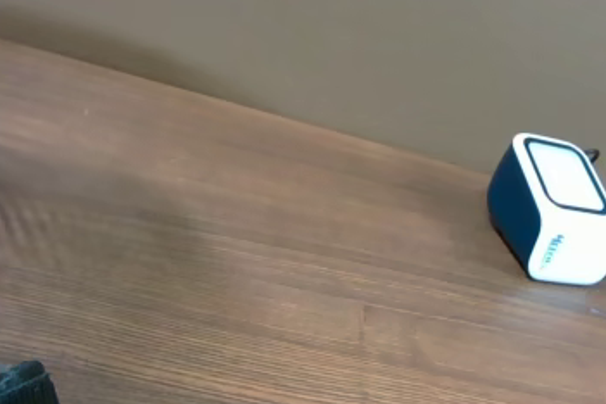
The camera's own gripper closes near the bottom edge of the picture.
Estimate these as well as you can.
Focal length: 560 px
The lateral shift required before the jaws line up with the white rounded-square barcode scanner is 0.179 metres right.
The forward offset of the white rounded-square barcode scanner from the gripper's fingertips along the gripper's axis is 0.343 metres.
